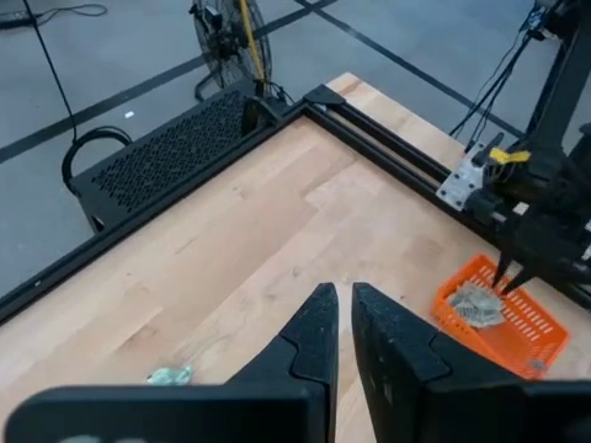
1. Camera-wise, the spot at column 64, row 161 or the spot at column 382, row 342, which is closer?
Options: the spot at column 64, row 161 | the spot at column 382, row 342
the spot at column 382, row 342
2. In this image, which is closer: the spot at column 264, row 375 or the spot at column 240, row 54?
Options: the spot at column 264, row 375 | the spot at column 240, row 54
the spot at column 264, row 375
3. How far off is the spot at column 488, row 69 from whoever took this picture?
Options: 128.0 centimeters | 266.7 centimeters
266.7 centimeters
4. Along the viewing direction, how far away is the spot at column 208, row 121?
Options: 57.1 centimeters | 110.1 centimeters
110.1 centimeters
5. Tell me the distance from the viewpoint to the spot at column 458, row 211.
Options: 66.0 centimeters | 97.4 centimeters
66.0 centimeters
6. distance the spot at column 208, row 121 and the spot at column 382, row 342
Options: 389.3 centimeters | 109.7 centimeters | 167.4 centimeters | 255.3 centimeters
109.7 centimeters
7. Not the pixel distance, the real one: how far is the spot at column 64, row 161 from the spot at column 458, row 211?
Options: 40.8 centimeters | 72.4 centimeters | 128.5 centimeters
128.5 centimeters
